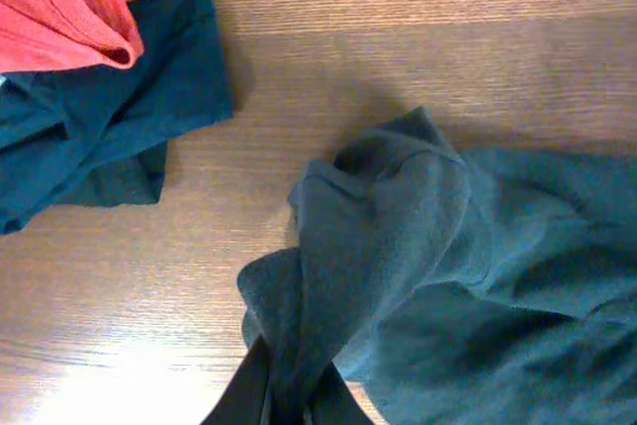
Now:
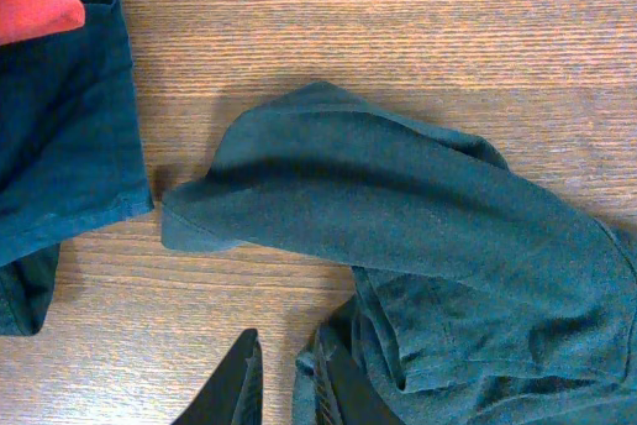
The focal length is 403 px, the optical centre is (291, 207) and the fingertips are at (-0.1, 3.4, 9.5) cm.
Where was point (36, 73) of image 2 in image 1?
[155, 18]
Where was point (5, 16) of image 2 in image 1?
out of view
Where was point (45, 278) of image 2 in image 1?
[159, 167]
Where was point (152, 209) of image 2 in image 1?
[232, 117]
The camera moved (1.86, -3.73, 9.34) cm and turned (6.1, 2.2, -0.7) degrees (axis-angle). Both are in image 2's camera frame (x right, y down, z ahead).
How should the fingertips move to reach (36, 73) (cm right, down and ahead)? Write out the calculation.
Match in image 1: (155, 18)
Lens distortion: small
Corrected for the turn = (155, 18) rotated by (-6.1, -2.2, 0.7) degrees = (146, 64)
Disparity in x = 146 − 36 = 110 px
Pixels from centre = 146 − 291 = -145 px
Depth = (focal length × move right − pixels from centre × move ahead) / disparity = (403 × 1.86 − (-145) × 9.34) / 110 = (749.58 − (-1354.3)) / 110 = 2103.88 / 110 = 19.1 cm
Right of the camera ≈ -12.3 cm
Down from the camera ≈ -6.4 cm
Offset = (right, down, depth) − fingertips = (-12.3, -6.4, 19.1) − (-0.1, 3.4, 9.5) = (-12.2, -9.8, 9.6) cm
Between the fingers? no
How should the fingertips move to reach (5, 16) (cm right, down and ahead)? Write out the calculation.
Match in image 1: out of view, so can't triangulate
Depth ≈ 15.7 cm
Right of the camera ≈ -11.3 cm
Down from the camera ≈ -7.5 cm
Offset = (right, down, depth) − fingertips = (-11.3, -7.5, 15.7) − (-0.1, 3.4, 9.5) = (-11.2, -10.9, 6.2) cm
Between the fingers? no
